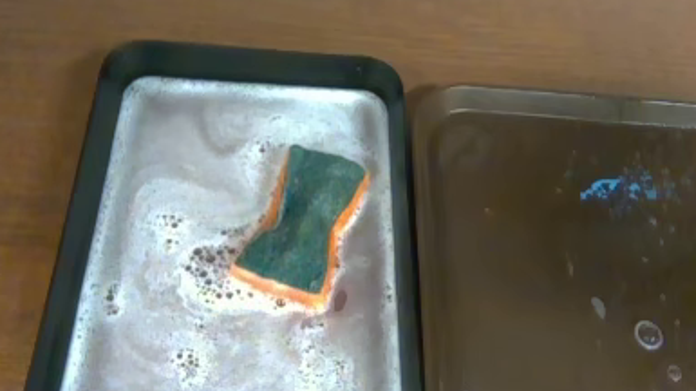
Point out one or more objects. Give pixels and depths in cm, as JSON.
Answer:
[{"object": "small soapy tray", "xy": [123, 214], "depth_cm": 34.8}]

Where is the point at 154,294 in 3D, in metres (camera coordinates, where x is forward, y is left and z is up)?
(0.325, 0.104, -0.054)

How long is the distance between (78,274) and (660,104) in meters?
0.417

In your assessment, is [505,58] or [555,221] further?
[505,58]

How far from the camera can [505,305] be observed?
350mm

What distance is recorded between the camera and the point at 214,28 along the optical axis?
1.489 ft

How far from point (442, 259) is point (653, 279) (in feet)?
0.468

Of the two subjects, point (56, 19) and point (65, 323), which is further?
point (56, 19)

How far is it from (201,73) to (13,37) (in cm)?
14.4

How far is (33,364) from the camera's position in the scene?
0.291m

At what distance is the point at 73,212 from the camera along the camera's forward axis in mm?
336

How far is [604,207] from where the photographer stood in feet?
1.295

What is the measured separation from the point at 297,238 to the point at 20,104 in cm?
21.5

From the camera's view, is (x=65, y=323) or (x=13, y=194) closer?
(x=65, y=323)

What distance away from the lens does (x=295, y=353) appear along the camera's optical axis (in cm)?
31.6

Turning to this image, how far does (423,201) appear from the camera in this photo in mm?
376

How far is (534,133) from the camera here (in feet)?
1.388

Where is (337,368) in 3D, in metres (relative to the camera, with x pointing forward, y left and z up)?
(0.313, 0.005, -0.093)
